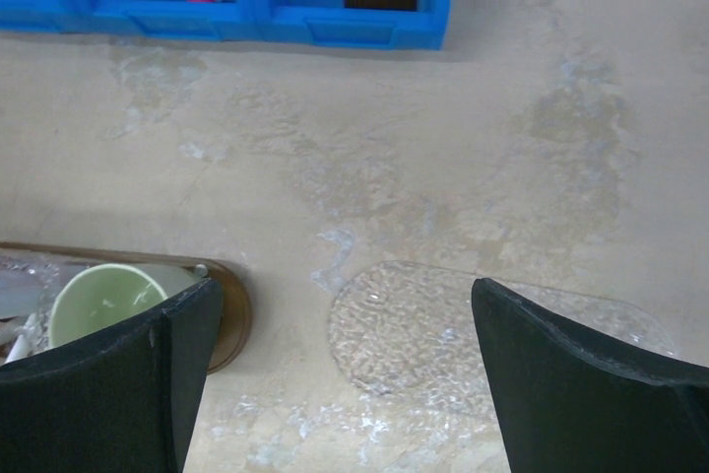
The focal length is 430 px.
the pale green cup located at <111, 291> lateral side = left
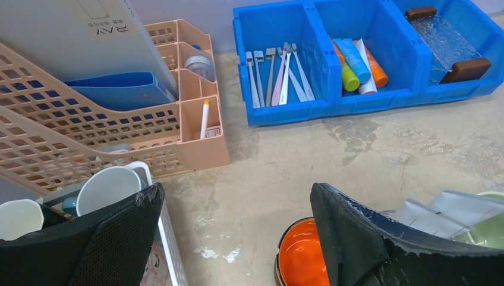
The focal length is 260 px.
the toothbrush located at <308, 92> lateral side = right
